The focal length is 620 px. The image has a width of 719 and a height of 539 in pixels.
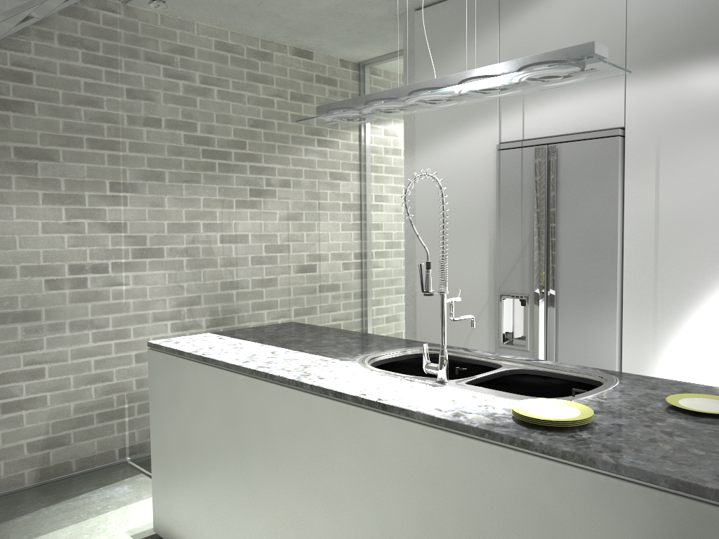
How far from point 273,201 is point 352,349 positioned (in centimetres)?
239

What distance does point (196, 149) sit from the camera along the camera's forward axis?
442 centimetres

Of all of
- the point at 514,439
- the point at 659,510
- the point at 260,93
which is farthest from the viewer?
the point at 260,93

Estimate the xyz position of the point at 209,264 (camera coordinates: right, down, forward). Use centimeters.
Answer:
(-109, -3, 453)

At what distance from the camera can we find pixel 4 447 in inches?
143

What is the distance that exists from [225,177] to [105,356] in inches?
59.7

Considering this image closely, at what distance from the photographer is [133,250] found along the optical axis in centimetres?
413

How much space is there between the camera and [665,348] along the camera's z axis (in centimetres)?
313

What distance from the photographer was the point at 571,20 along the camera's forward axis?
134 inches

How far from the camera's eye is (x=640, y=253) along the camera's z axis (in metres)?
3.19

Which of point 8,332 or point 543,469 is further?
point 8,332

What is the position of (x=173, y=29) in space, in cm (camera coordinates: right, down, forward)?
(-127, -165, 427)

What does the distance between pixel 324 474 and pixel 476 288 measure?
208 cm

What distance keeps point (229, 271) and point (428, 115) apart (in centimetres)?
184

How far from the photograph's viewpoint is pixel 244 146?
4702mm

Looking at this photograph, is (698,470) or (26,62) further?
(26,62)

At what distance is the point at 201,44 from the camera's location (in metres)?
4.42

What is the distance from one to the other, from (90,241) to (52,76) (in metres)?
1.01

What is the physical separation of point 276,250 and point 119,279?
1280 mm

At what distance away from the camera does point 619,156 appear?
3211mm

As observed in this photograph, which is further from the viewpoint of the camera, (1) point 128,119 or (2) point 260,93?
(2) point 260,93

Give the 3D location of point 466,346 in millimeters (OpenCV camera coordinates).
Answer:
(690, 496, 4013)

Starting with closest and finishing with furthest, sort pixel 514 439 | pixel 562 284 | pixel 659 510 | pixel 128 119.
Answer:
pixel 659 510 → pixel 514 439 → pixel 562 284 → pixel 128 119
